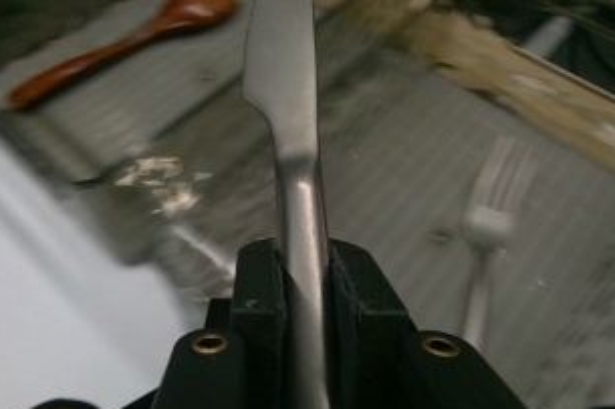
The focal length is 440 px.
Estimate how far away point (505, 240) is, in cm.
23.9
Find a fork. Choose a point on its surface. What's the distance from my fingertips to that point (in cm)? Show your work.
Where the fingertips would meet: at (290, 267), depth ~ 11.2 cm
Fork: at (507, 174), depth ~ 26.1 cm
Ahead = object depth - fingertip depth = 26.1 - 11.2 = 14.9 cm
Right of the fingertips ~ 14.2 cm
Down from the fingertips ~ -4.7 cm
Total distance = sqrt(ahead**2 + right**2 + down**2) = sqrt(14.9**2 + 14.2**2 + (-4.7)**2) = 21.1 cm
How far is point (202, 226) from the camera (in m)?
0.241
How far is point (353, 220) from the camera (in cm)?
24.5
